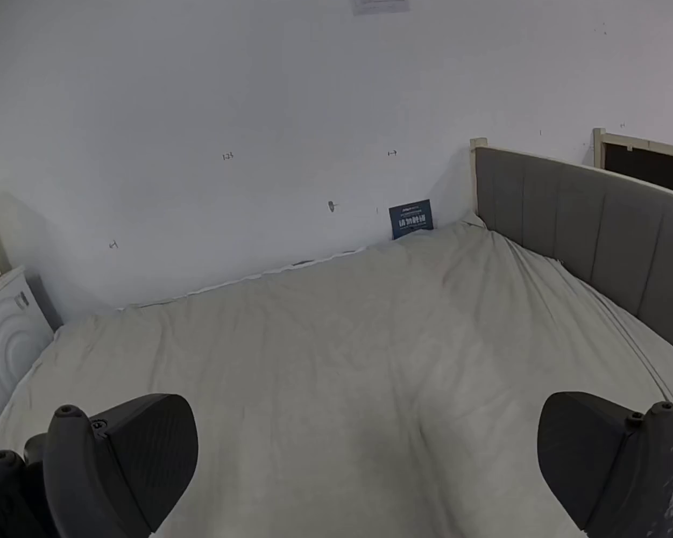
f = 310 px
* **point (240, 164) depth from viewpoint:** 107.0 cm
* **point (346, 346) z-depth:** 68.7 cm
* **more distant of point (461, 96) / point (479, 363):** point (461, 96)
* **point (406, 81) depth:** 99.3 cm
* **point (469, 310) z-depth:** 67.5 cm
